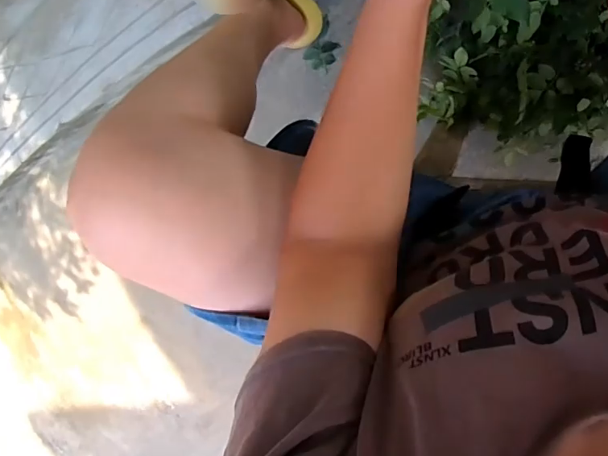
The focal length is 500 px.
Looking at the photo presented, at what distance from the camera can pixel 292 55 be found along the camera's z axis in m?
0.840

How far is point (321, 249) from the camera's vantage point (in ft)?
1.057

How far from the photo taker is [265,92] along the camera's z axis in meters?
0.942

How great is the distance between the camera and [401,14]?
308 millimetres
